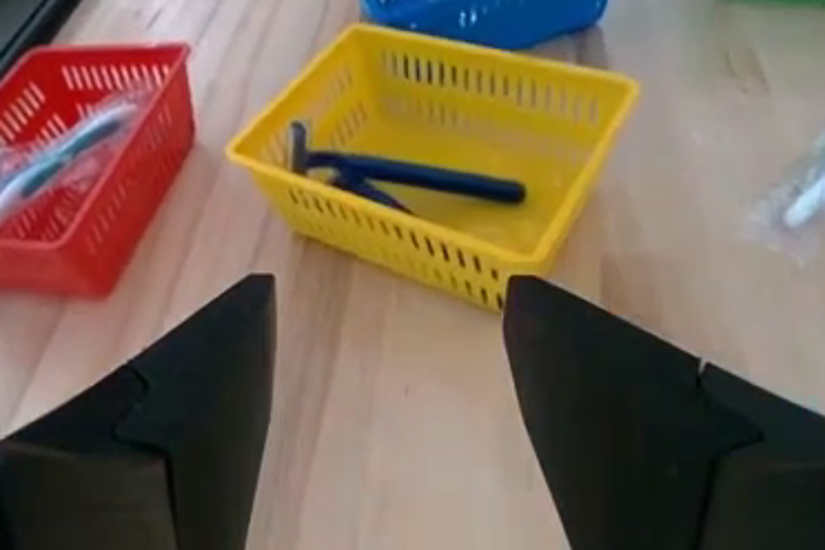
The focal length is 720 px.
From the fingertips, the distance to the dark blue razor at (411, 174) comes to 9.3 in.
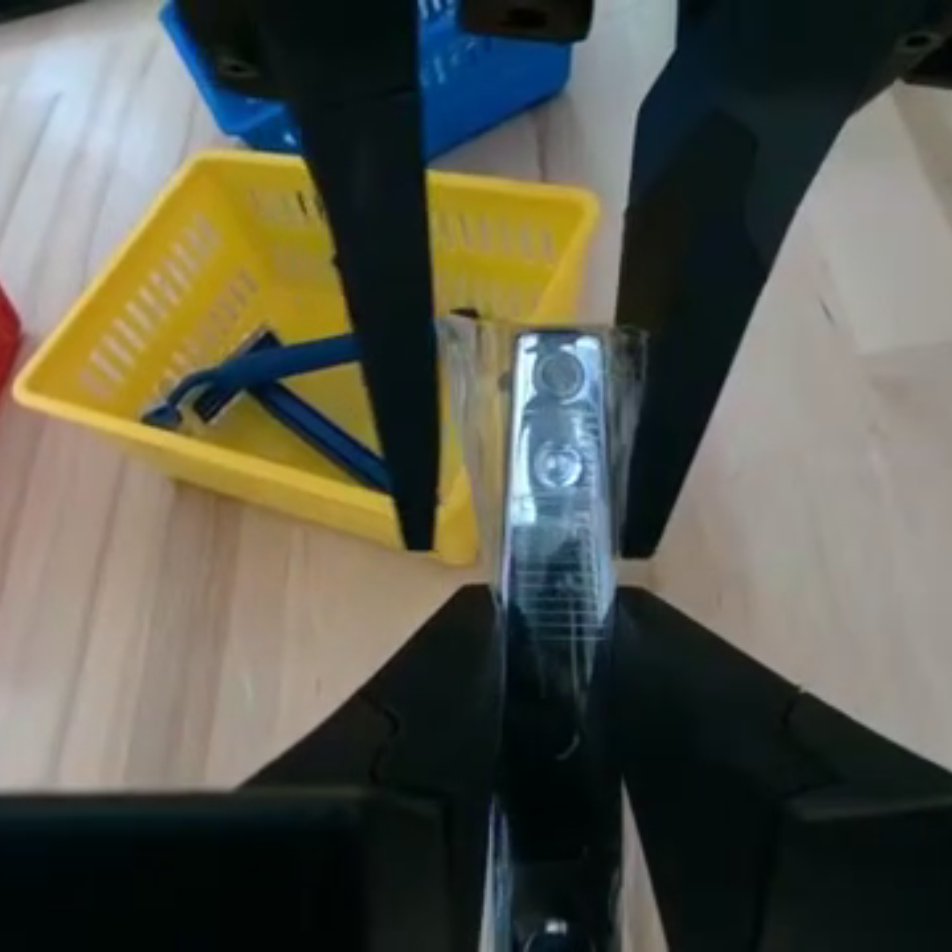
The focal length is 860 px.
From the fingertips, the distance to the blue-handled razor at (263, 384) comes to 7.8 in.
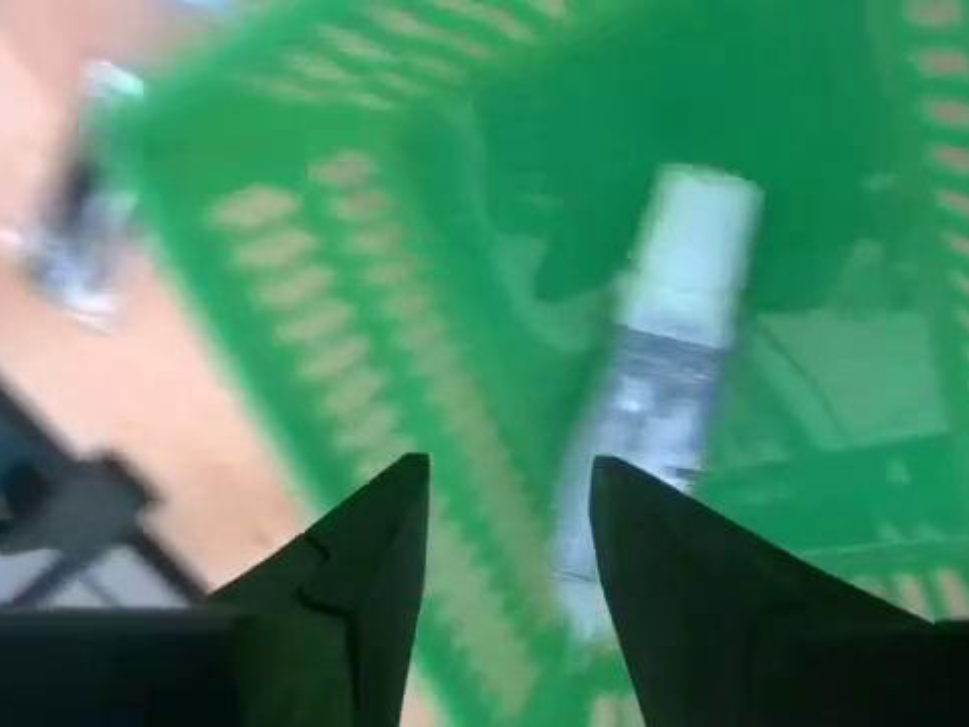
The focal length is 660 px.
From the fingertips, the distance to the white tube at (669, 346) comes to 1.4 in.
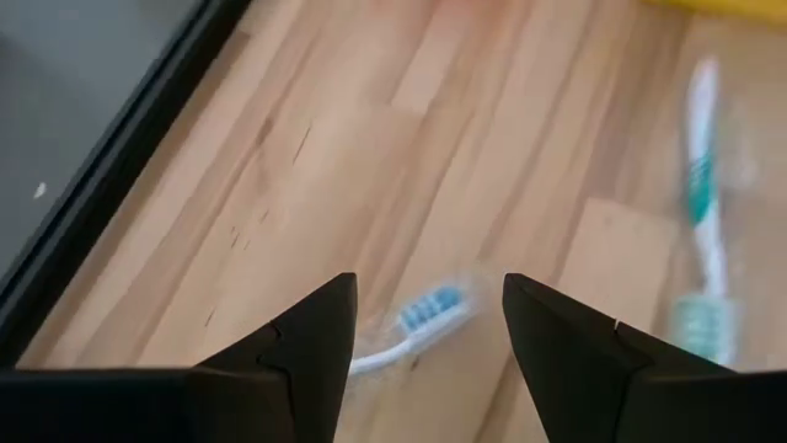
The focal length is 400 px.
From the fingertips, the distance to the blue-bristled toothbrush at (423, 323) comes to 3.2 in.
